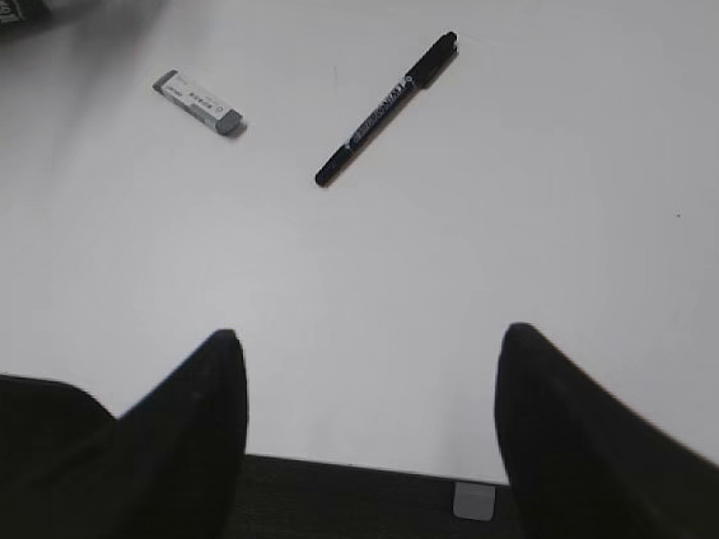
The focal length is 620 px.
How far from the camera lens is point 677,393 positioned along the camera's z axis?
0.315 metres

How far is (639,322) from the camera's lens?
1.082 feet

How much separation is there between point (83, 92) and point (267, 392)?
224 millimetres

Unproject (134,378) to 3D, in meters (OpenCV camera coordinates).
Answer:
(-0.113, 0.055, 0.322)

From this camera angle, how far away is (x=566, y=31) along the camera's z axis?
408 mm

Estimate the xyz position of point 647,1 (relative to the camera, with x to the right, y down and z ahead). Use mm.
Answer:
(196, -183, 417)

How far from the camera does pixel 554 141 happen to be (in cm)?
37.4

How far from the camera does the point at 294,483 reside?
337mm

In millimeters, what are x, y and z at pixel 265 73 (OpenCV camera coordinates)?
(-60, -125, 397)

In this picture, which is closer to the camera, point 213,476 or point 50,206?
point 213,476

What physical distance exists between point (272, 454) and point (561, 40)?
31.3 cm

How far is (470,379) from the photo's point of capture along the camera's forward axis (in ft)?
1.048

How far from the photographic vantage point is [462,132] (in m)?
0.378

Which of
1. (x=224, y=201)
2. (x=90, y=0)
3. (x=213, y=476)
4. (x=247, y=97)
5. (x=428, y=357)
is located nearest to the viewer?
(x=213, y=476)

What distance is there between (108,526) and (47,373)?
0.961 feet

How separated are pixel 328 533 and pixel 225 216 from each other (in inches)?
29.14

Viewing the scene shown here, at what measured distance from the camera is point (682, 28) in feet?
1.338

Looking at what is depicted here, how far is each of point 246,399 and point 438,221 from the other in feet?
0.810

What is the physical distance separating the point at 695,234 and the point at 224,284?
265 millimetres

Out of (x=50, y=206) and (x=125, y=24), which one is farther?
(x=125, y=24)

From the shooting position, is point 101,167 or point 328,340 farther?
point 101,167

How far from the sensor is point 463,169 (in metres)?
0.367

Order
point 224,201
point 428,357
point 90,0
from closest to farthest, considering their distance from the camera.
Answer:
point 428,357, point 224,201, point 90,0
